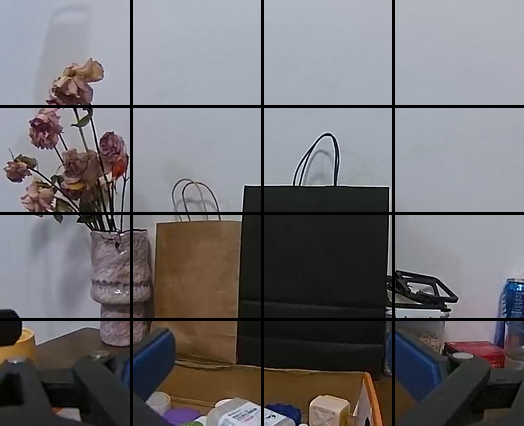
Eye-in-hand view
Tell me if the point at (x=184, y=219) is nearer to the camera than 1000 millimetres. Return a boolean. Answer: True
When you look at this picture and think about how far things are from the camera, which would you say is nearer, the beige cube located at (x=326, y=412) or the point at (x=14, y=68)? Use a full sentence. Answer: From the camera's viewpoint, the closer of the beige cube located at (x=326, y=412) and the point at (x=14, y=68) is the beige cube located at (x=326, y=412).
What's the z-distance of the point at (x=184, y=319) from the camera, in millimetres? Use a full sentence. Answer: The camera is separated from the point at (x=184, y=319) by 723 millimetres.
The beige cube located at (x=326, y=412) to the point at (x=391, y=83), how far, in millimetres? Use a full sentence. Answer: The Euclidean distance from the beige cube located at (x=326, y=412) to the point at (x=391, y=83) measures 609 millimetres.
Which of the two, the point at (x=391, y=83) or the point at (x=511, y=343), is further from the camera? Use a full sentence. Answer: In this photo, of the point at (x=391, y=83) and the point at (x=511, y=343), the more distant one is the point at (x=391, y=83).
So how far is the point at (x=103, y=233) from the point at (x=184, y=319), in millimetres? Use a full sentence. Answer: The real-world distance between the point at (x=103, y=233) and the point at (x=184, y=319) is approximately 236 millimetres.
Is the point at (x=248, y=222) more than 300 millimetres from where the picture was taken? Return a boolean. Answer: True
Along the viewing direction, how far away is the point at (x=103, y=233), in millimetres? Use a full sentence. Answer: In this image, the depth of the point at (x=103, y=233) is roughly 720 millimetres.
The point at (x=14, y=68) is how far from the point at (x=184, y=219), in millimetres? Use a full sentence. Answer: Between the point at (x=184, y=219) and the point at (x=14, y=68), the distance is 852 millimetres.
